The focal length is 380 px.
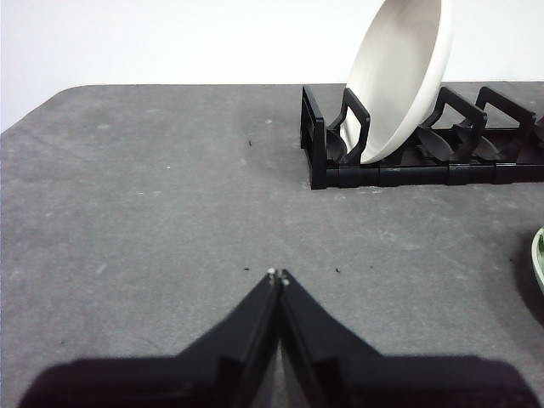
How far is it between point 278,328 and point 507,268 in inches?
10.68

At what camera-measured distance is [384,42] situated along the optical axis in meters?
0.456

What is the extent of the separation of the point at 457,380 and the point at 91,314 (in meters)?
0.272

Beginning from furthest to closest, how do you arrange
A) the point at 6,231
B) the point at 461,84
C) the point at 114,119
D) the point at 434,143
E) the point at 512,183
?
the point at 461,84 → the point at 114,119 → the point at 434,143 → the point at 512,183 → the point at 6,231

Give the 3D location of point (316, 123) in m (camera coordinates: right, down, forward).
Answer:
(0.039, -0.083, 0.397)

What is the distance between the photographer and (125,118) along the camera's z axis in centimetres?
58.4

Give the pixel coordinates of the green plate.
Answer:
[539,259]

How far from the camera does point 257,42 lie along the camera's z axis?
712mm

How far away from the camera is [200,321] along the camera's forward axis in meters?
0.266

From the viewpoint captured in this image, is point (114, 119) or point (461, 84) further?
point (461, 84)

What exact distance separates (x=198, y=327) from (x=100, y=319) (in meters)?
0.069

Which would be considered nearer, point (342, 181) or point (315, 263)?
point (315, 263)

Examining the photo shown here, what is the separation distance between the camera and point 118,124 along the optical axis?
564 millimetres

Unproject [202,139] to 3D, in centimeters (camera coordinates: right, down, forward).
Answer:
(-10.2, -8.8, 52.2)

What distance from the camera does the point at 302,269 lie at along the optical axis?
31.0 centimetres

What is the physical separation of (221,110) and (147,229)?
1.038ft

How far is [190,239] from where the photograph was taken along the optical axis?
0.341 metres

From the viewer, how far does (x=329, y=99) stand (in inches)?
26.35
